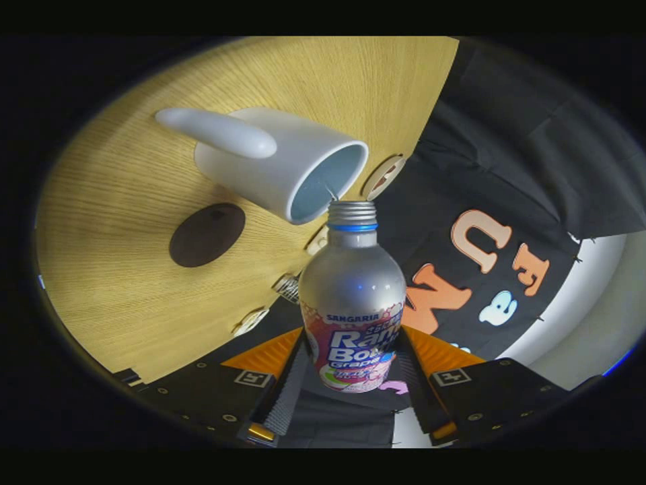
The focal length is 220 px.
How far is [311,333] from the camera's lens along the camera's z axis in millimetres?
124

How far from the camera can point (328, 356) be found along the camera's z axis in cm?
12.1

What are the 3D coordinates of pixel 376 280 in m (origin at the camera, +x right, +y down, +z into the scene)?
(0.027, 0.022, 0.107)

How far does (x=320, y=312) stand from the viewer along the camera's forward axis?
4.41 inches

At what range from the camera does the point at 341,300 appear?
106 mm

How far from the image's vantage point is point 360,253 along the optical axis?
0.113 m

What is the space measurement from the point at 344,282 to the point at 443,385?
75mm

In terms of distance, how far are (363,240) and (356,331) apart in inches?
2.28

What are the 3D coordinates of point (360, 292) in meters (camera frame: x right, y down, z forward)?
(0.018, 0.028, 0.104)

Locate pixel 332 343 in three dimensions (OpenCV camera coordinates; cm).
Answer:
(0.4, 6.9, 11.6)

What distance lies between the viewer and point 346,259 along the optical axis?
112mm

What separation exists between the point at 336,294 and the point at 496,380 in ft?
0.309

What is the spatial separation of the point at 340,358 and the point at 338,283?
0.060m

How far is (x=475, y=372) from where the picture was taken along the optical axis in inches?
2.36

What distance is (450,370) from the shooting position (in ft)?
0.221

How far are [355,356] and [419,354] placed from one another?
4.0cm

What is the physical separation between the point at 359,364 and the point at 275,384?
2.52 inches

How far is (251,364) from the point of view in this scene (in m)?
0.092
